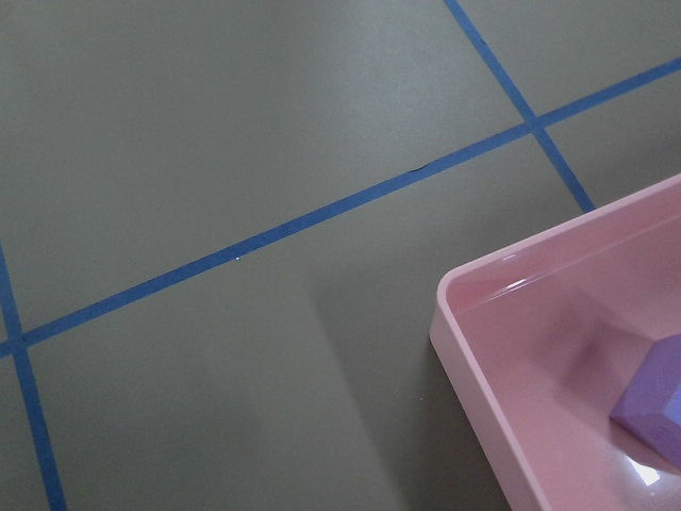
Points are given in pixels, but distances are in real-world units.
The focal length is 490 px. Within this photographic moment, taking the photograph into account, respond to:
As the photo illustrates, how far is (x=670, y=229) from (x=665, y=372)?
0.369ft

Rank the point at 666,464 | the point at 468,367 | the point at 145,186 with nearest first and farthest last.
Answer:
the point at 468,367, the point at 666,464, the point at 145,186

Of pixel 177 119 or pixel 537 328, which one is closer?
pixel 537 328

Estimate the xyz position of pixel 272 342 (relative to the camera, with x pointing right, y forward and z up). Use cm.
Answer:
(-4.6, 33.3, -5.7)

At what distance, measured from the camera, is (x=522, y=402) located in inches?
12.46

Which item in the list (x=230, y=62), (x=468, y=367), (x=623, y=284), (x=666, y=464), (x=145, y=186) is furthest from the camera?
(x=230, y=62)

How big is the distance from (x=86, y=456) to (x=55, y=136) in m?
0.237

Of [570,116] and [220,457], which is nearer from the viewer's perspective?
[220,457]

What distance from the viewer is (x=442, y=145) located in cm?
37.3

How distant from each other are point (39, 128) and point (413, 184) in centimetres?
29.2

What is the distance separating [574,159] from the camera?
0.368 metres

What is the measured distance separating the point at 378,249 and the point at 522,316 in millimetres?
108

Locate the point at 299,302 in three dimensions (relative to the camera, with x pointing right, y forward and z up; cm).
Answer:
(-2.8, 34.0, -3.1)

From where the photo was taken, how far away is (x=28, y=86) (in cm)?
39.3

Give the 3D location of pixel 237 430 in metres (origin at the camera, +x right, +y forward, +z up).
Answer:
(-0.066, 0.318, -0.111)

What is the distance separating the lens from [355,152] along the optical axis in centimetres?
37.2

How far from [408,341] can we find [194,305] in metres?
0.149

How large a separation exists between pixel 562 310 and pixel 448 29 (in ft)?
0.788

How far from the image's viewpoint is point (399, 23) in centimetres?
40.4

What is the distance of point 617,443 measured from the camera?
1.012ft

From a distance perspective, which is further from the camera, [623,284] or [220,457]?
[623,284]

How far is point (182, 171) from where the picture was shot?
14.56 inches

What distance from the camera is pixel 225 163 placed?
0.371m
